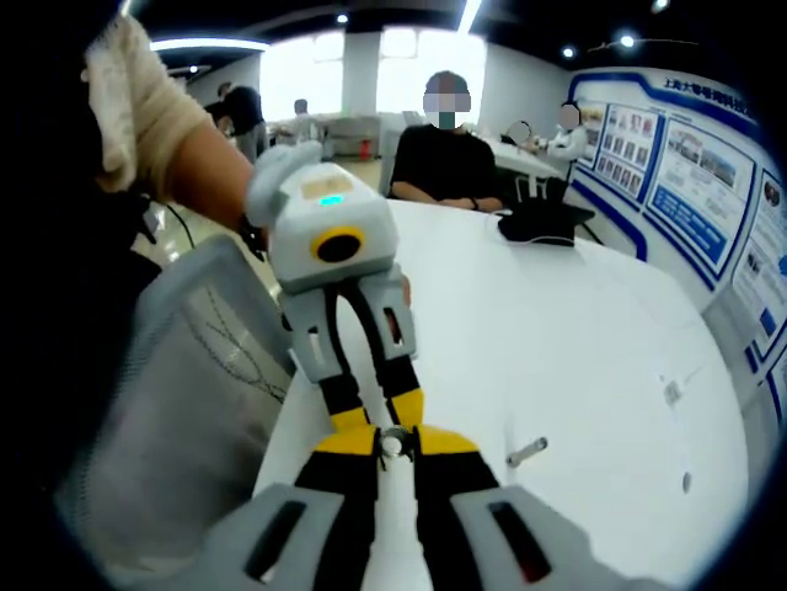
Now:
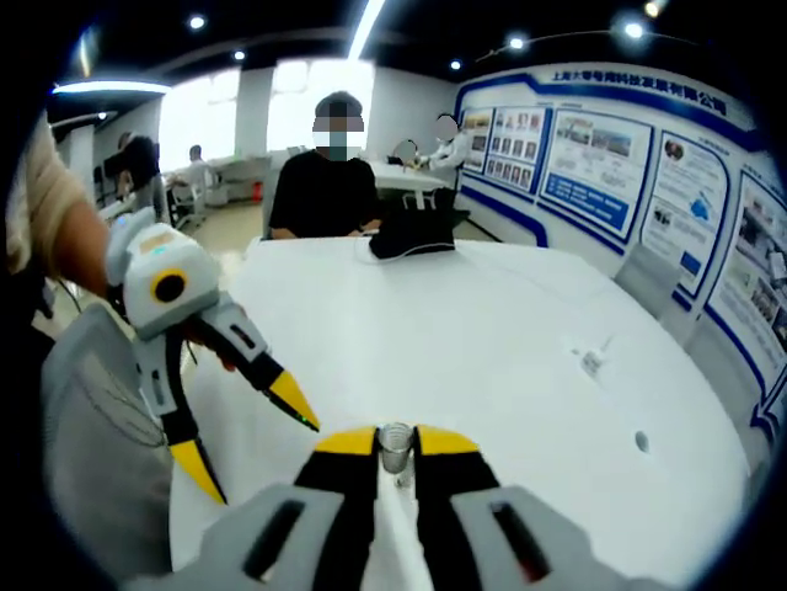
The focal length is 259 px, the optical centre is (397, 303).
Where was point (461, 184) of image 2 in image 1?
[573, 177]
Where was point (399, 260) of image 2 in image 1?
[524, 245]
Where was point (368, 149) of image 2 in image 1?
[480, 124]
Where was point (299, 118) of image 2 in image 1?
[409, 84]
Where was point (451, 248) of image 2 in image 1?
[571, 244]
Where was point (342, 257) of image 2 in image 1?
[470, 231]
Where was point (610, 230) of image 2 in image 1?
[706, 261]
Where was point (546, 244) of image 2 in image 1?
[645, 258]
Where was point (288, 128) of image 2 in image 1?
[398, 92]
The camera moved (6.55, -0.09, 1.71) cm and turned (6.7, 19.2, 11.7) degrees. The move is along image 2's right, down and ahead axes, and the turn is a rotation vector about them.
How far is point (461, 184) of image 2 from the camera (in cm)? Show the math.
In image 1: (573, 177)
Lens distortion: too large to triangulate
Estimated depth ≈ 396.9 cm
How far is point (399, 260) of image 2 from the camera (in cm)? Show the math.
In image 1: (524, 245)
Lens distortion: too large to triangulate
Estimated depth ≈ 57.2 cm
